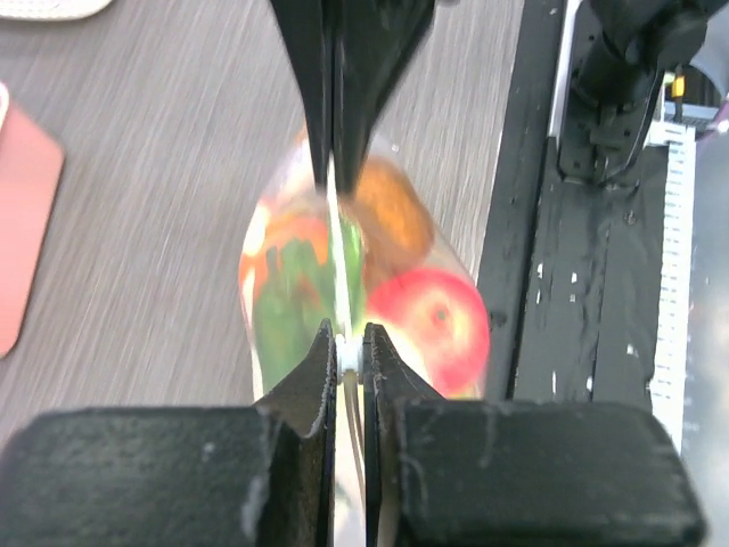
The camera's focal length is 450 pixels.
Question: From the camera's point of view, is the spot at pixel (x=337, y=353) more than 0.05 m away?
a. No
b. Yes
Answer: b.

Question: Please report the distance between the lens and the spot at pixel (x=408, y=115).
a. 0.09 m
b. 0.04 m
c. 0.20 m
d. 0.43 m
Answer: d.

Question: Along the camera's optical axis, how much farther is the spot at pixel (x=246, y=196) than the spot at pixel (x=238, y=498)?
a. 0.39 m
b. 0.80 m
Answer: a.

